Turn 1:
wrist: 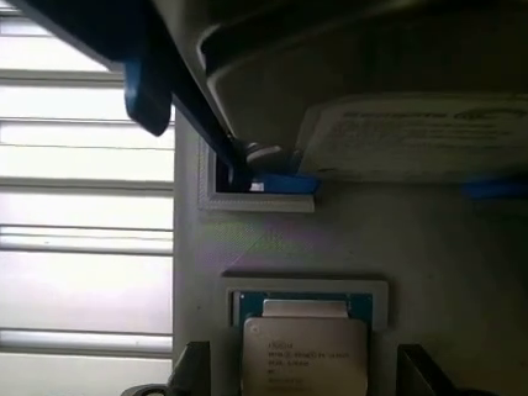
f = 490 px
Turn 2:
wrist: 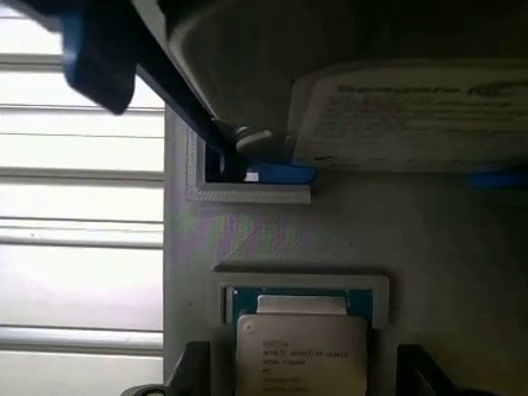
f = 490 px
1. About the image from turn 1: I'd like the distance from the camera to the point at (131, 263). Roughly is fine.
Around 181 mm.
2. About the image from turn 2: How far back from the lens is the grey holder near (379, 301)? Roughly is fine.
Around 155 mm.
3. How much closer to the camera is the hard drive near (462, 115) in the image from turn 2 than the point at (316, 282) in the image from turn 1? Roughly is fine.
100 mm.
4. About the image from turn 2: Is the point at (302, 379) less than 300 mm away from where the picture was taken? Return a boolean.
True
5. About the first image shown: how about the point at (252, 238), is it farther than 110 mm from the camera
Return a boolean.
True
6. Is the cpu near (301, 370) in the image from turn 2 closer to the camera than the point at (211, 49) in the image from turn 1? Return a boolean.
False
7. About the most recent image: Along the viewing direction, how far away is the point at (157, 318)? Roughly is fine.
Around 173 mm.
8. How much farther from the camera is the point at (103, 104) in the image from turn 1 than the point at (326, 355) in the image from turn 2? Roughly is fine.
28 mm.
